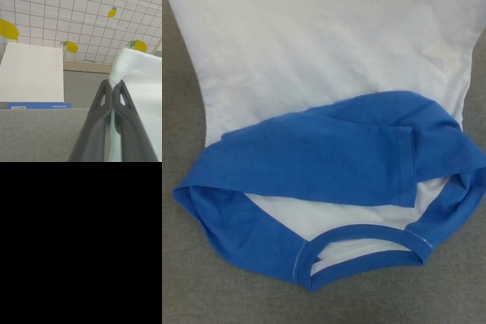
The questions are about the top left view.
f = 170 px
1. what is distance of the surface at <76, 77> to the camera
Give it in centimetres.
roughly 88.0 centimetres
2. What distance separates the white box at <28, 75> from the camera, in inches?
roughly 25.3 inches
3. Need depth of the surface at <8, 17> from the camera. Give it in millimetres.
roughly 645 millimetres
